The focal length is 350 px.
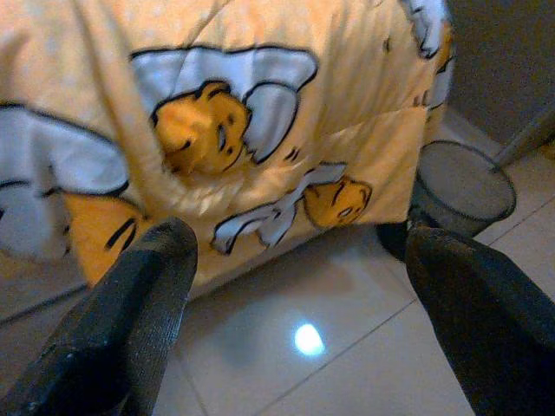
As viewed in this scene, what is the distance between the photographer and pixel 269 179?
0.46 metres

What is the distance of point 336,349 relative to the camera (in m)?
0.76

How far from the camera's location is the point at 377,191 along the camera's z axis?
24.73 inches

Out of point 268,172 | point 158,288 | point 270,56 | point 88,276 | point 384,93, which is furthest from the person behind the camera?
point 384,93

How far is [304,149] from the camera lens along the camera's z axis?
47.3 cm

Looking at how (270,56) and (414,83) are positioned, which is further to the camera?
(414,83)

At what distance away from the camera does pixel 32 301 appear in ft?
1.45

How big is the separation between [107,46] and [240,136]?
0.17 m

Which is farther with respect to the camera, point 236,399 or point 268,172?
point 236,399

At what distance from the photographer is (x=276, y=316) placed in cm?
77.5

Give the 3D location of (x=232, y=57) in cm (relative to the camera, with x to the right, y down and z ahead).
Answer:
(-4.6, -15.3, 35.9)

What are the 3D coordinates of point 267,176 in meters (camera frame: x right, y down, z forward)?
(-0.014, -0.039, 0.457)

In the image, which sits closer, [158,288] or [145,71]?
[158,288]

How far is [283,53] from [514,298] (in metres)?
0.37

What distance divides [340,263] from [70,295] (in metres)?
0.57

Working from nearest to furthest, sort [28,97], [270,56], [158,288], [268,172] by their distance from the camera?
[158,288] → [28,97] → [270,56] → [268,172]

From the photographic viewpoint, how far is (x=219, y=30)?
346 mm

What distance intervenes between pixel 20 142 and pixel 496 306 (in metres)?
0.31

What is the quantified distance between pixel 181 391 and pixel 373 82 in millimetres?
618

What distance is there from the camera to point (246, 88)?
38.0cm

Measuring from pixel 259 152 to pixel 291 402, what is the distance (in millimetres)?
502

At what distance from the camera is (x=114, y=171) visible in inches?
11.02

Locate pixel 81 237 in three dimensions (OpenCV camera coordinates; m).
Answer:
(-0.161, 0.025, 0.289)
